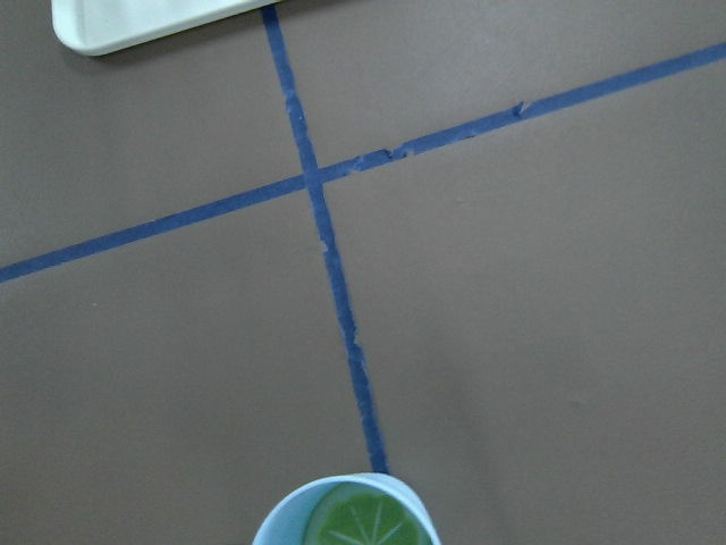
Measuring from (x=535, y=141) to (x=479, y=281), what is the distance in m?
0.09

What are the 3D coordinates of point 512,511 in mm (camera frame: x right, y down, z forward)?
(75, 122, 266)

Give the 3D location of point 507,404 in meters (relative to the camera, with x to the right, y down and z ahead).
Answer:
(0.076, 0.071, 0.277)

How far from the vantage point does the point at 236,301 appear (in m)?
0.31

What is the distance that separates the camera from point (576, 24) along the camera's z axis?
31.9cm

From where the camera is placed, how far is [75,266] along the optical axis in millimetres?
334

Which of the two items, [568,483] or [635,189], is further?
[635,189]

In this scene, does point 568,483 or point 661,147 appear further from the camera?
point 661,147

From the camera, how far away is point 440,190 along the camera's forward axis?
308 millimetres

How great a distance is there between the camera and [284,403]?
295 millimetres

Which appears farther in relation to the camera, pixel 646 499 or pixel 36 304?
pixel 36 304

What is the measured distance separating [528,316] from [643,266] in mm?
67

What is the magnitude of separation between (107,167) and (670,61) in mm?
356

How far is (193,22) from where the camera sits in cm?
35.4

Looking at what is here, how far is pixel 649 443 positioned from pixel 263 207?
248 mm

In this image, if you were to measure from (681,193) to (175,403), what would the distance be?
1.012 feet

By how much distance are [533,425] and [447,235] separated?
0.368 feet

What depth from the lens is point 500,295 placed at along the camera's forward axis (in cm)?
29.0

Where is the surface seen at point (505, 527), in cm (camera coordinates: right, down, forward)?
(7.1, 12.9, 26.4)

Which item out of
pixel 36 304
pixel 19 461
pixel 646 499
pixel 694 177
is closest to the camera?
pixel 646 499

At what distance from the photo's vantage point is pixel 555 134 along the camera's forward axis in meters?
0.31

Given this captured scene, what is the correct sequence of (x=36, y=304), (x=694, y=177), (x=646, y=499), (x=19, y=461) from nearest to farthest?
(x=646, y=499)
(x=694, y=177)
(x=19, y=461)
(x=36, y=304)

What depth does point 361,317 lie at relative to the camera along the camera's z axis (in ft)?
0.98
